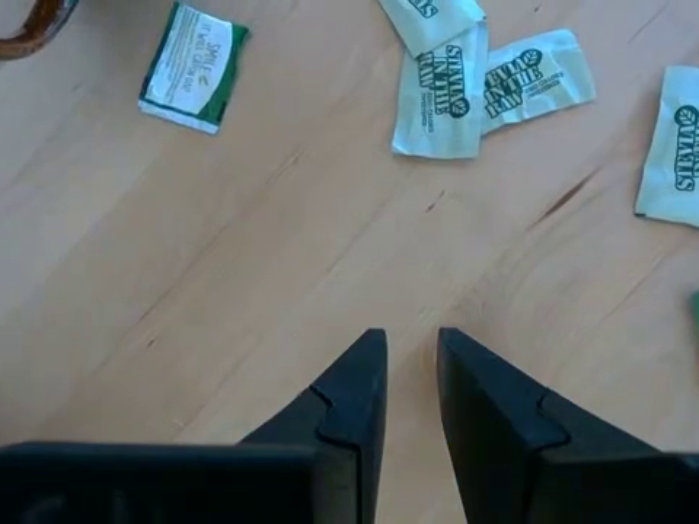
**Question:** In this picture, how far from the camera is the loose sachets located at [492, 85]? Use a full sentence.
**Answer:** The image puts the loose sachets located at [492, 85] at a depth of 7.7 inches.

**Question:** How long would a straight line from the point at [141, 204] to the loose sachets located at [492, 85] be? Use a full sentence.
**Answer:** The point at [141, 204] and the loose sachets located at [492, 85] sit about 6.3 inches from each other.

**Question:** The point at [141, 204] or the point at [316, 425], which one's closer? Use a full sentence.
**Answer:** Looking at the point at [316, 425] and the point at [141, 204], what sits nearer the lens is the point at [316, 425].

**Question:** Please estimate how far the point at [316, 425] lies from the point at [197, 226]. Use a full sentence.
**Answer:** The real-world distance between the point at [316, 425] and the point at [197, 226] is approximately 6.4 inches.

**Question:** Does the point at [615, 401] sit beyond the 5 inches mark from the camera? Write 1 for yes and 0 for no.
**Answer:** 1

